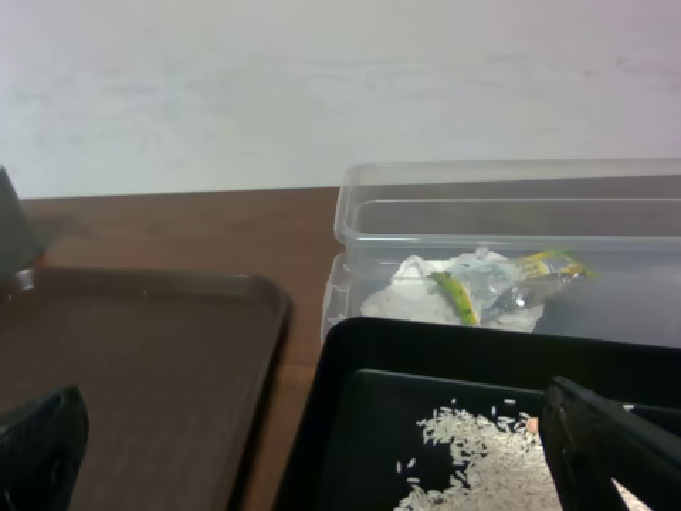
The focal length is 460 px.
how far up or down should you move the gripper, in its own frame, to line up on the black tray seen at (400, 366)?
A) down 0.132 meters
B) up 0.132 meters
A)

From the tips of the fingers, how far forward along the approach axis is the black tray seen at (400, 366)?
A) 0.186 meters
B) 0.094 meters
A)

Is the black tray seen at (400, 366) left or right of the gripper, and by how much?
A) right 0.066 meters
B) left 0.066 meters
A)

